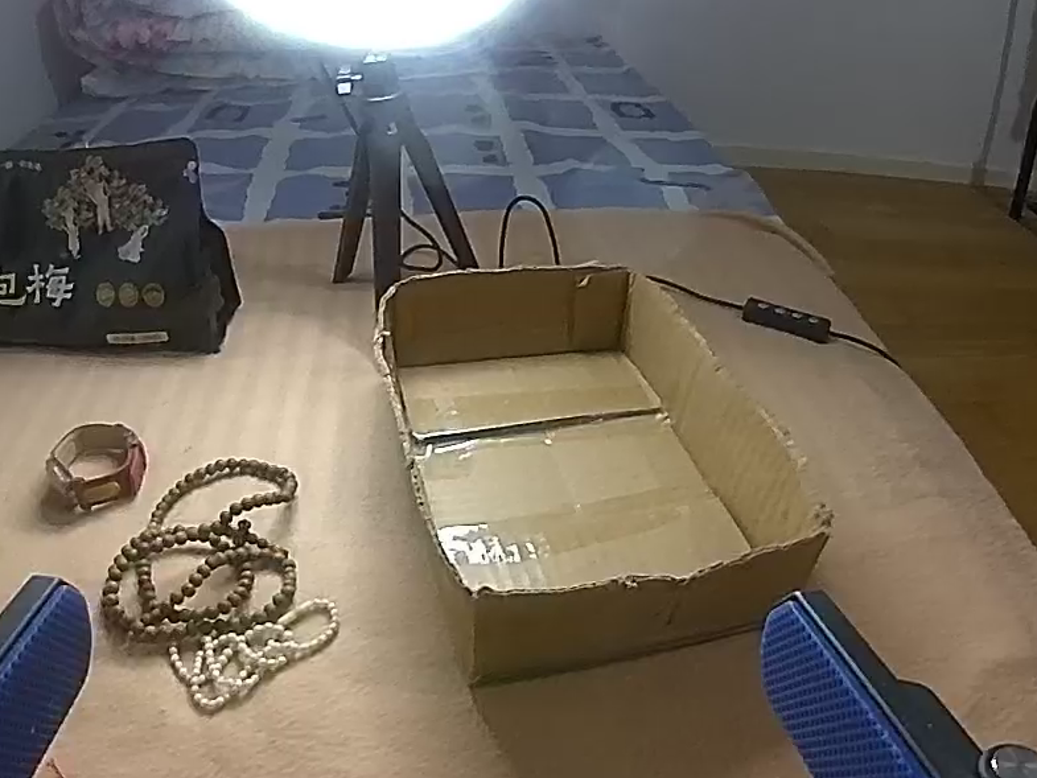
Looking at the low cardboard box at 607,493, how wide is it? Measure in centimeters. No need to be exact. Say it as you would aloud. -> Eighteen centimetres
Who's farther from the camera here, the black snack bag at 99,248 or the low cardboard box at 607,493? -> The black snack bag
